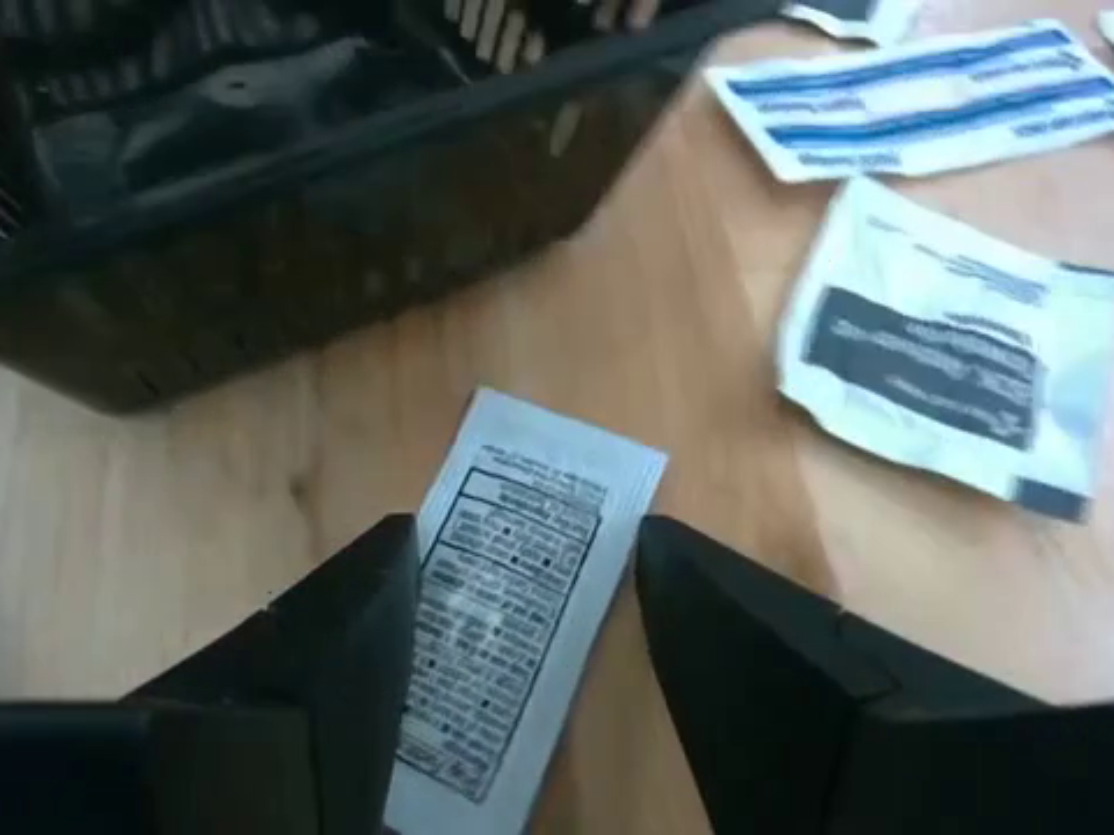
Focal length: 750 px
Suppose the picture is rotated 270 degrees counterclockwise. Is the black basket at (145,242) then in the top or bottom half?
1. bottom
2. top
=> 2
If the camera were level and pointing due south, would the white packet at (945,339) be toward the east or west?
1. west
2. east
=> 1
